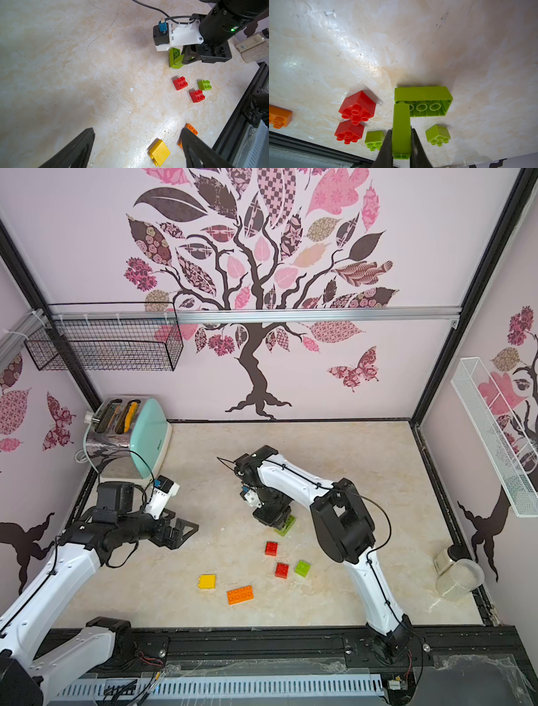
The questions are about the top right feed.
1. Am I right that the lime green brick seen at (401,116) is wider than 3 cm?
nope
